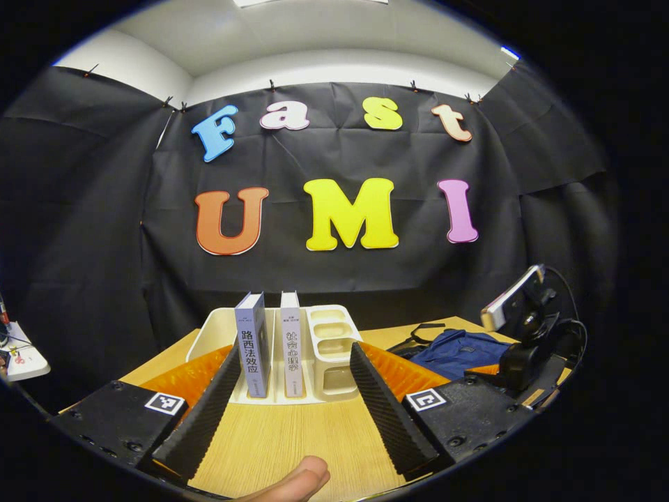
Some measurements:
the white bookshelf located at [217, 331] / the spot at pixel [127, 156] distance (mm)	958
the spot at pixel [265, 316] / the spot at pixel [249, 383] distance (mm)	182
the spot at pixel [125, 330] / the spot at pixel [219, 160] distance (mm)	921
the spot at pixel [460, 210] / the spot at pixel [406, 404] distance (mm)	920
